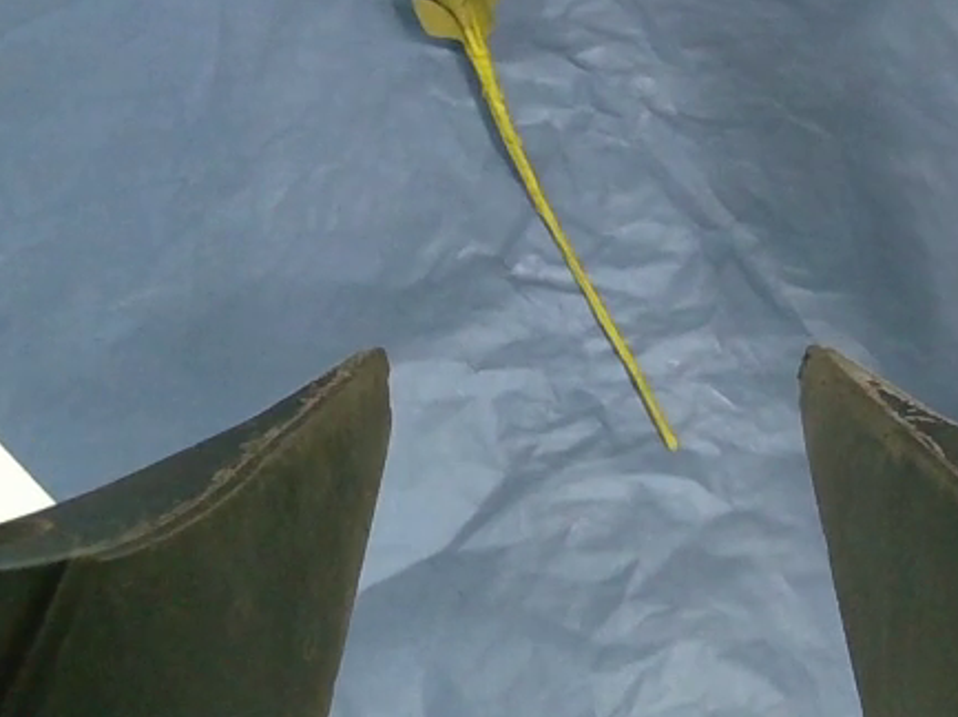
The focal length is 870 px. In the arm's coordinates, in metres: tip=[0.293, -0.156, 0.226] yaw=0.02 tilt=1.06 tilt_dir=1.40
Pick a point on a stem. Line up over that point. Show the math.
Stem: at (476, 45)
Spot straight below the gripper: (434, 391)
Offset right in the picture ≈ 0.012 m
Offset up in the picture ≈ 0.142 m
Picture right, in the arm's axes = (cos(yaw), sin(yaw)) = (cos(0.02), sin(0.02)) = (1.000, 0.020)
Picture up, in the arm's axes = (-sin(yaw), cos(yaw)) = (-0.020, 1.000)
Move = offset right × picture right + offset up × picture up = 0.012 × (1.000, 0.020) + 0.142 × (-0.020, 1.000) = (0.009, 0.142) m
New position = tip + move = (0.293, -0.156) + (0.009, 0.142) = (0.302, -0.014) m
Length of the move = √(0.009² + 0.142²) = 0.142 m
Lined up before moving (within 0.02 m)? 0.142 ≥ 0.02, so no
